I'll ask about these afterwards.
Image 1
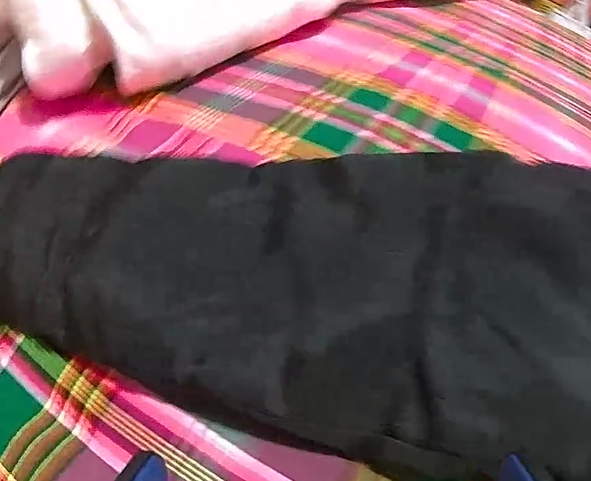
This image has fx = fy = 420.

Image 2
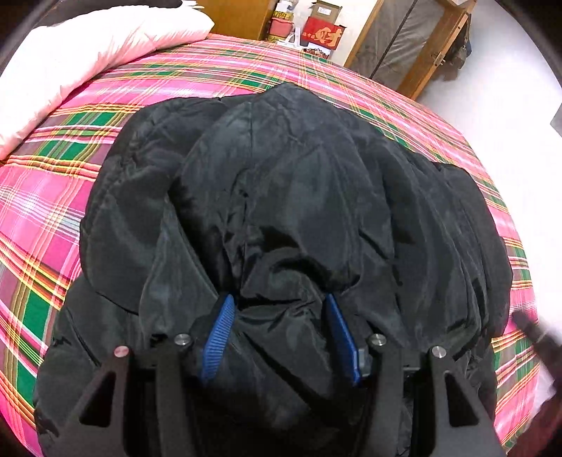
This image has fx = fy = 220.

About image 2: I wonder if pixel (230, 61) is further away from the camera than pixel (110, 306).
Yes.
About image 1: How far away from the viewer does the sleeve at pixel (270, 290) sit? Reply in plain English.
15.7 cm from the camera.
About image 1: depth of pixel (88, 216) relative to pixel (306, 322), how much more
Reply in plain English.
2.4 cm, approximately.
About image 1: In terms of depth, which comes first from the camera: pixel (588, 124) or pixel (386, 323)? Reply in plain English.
Looks like pixel (386, 323).
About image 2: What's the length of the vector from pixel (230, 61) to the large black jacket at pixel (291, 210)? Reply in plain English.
~57.3 cm
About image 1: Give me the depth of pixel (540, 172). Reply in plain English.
Somewhere near 15.8 cm.
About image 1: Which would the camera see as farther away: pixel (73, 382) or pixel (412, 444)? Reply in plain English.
Pixel (73, 382) is further away.
